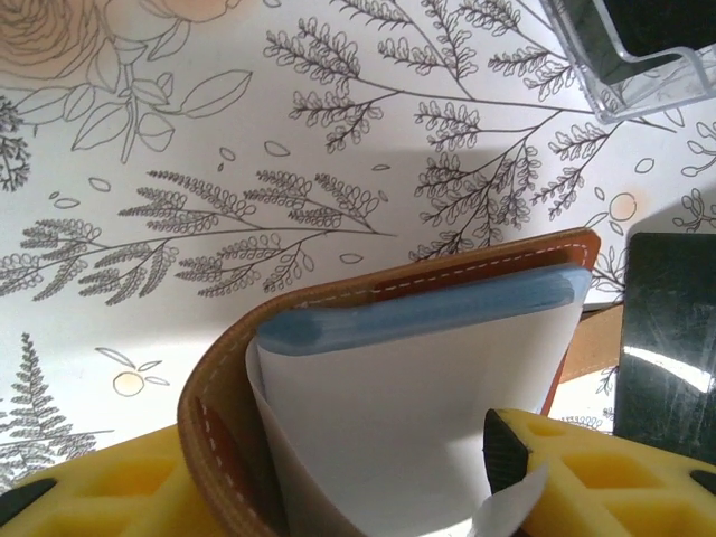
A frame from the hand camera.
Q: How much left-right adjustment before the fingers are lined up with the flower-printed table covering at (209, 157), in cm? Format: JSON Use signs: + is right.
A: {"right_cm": -4.3}
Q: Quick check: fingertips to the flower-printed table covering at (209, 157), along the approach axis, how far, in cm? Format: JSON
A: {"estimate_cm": 4.9}
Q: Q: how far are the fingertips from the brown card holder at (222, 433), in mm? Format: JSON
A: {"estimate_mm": 32}
